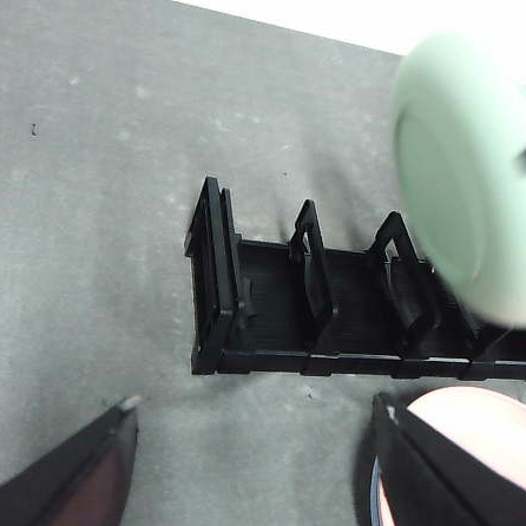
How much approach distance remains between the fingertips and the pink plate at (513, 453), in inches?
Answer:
Around 9.1 inches to go.
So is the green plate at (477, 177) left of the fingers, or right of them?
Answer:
Easy: right.
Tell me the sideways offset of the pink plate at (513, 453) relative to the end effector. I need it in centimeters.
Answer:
For the pink plate at (513, 453): 19.3 centimeters to the right.
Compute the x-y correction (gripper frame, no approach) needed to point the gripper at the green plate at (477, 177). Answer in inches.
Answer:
To line the gripper up with the green plate at (477, 177) in its own frame, it should move 4.3 inches to the right and 1.0 inches up.
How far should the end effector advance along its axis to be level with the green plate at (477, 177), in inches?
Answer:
The green plate at (477, 177): 6.6 inches.
